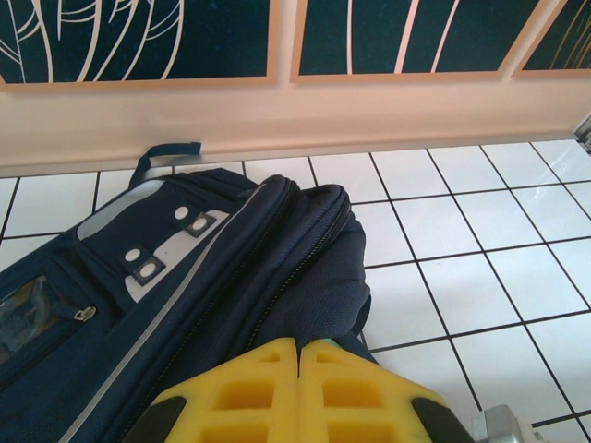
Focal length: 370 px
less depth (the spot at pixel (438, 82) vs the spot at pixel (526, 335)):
the spot at pixel (526, 335)
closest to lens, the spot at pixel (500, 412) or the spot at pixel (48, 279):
the spot at pixel (500, 412)
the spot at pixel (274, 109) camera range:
525mm
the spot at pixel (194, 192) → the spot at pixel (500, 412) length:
348mm
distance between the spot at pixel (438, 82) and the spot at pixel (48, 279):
556mm
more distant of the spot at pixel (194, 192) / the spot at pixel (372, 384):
the spot at pixel (194, 192)
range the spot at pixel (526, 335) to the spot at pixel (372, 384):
450mm
